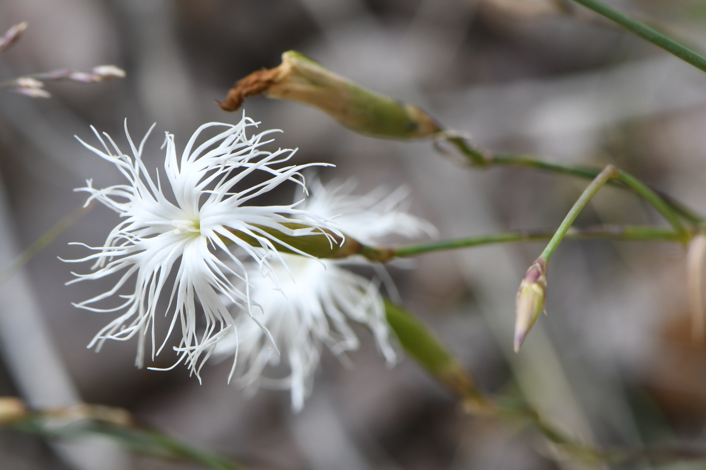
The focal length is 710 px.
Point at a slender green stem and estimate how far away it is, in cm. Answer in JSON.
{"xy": [543, 236], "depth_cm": 8.6}
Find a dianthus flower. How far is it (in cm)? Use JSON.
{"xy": [191, 237], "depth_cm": 8.1}
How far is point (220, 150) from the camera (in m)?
0.082
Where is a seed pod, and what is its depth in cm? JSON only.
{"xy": [333, 99], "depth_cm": 8.8}
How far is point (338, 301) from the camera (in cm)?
11.2
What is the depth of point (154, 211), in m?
0.080
